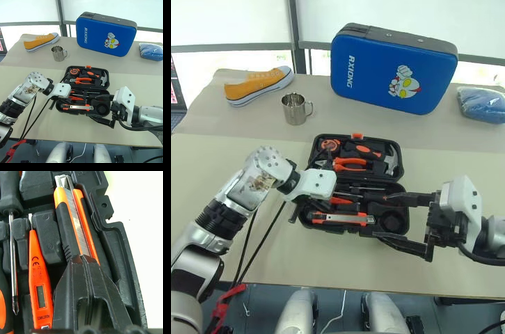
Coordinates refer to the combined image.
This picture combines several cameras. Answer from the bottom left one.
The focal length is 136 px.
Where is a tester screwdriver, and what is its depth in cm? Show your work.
Position in the image: (38, 283)
Edge pixels: (33, 230), (45, 327)
Size in pixels = sqrt((45 - 33)^2 + (327 - 230)^2) = 98 px
Actual size: about 8.2 cm
Distance = focal length * actual size / size in pixels = 136 * 8.2 / 98 = 11.4 cm
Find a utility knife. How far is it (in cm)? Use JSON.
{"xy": [71, 221], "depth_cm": 11.5}
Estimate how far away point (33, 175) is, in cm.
13.8
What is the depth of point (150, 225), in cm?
13.9
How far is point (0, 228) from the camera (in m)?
0.12
